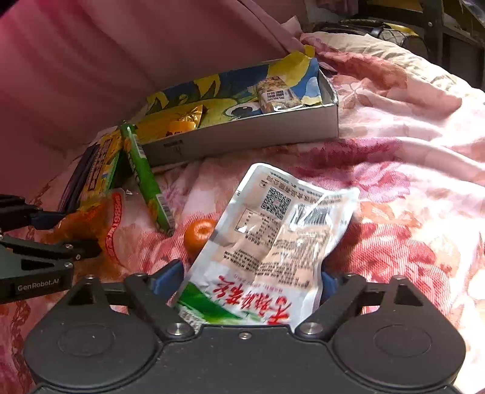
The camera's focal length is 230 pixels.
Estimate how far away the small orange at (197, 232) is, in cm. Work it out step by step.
Actual size ≈ 2.9 cm
Endpoints: (185, 251), (207, 218)
Size in the image = sqrt((207 - 185)^2 + (251 - 218)^2) = 40 px
Depth = focal length * actual size / size in the image = 230 * 2.9 / 40 = 16.7 cm
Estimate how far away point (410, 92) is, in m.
0.21
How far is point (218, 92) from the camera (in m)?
0.38
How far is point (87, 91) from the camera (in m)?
0.35
